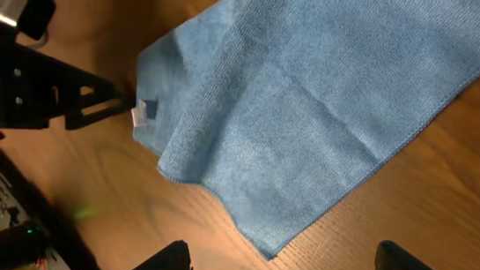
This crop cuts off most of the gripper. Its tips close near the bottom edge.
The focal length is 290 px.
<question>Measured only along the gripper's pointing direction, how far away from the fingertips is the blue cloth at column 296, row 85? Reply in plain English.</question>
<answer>Roughly 175mm.</answer>
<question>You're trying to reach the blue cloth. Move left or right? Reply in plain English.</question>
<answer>Looks like right.</answer>
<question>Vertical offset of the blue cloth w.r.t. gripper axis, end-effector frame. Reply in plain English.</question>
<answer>Looks like 26mm up.</answer>
